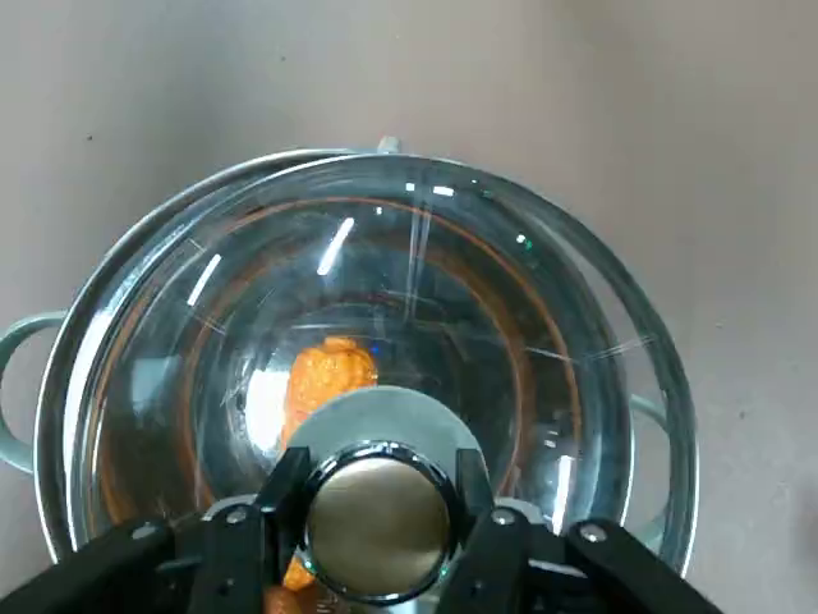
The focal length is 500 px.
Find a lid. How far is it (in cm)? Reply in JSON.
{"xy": [299, 287], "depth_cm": 21.5}
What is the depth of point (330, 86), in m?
0.345
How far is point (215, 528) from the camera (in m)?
0.103
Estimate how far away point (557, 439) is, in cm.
21.4
